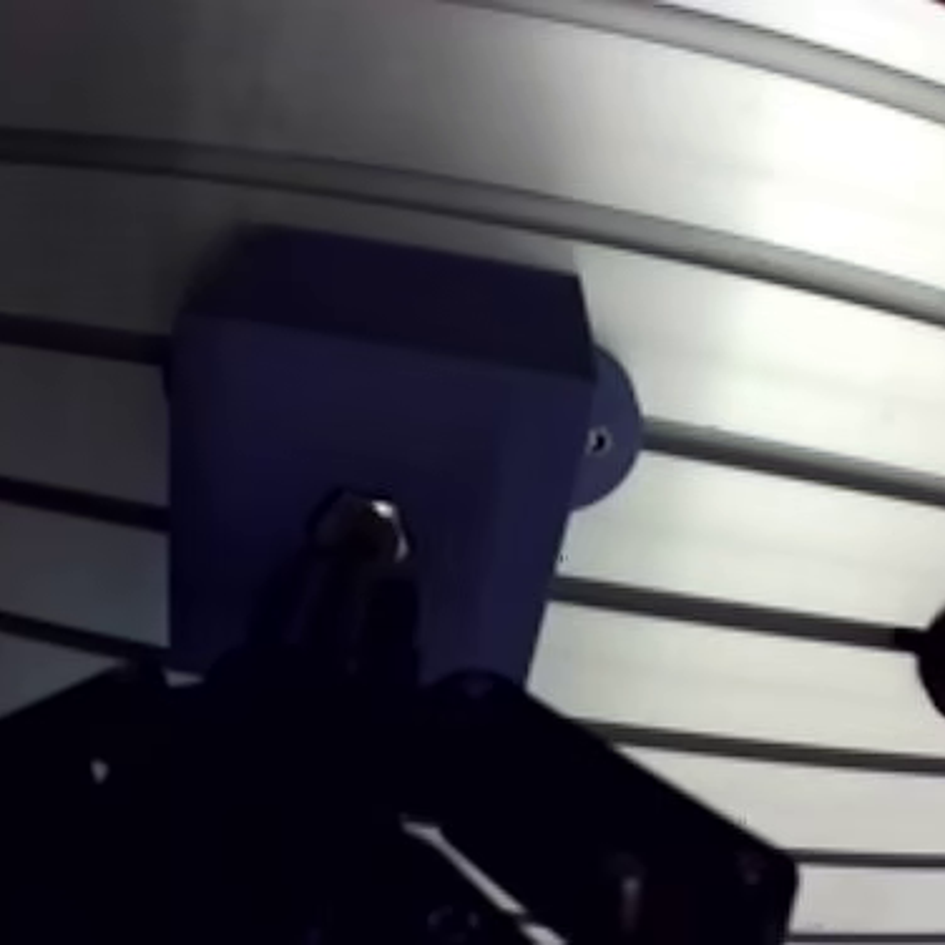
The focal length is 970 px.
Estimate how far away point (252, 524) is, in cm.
17.5
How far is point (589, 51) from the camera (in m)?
0.199
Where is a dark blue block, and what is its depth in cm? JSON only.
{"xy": [383, 363], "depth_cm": 16.1}
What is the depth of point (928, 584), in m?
0.265
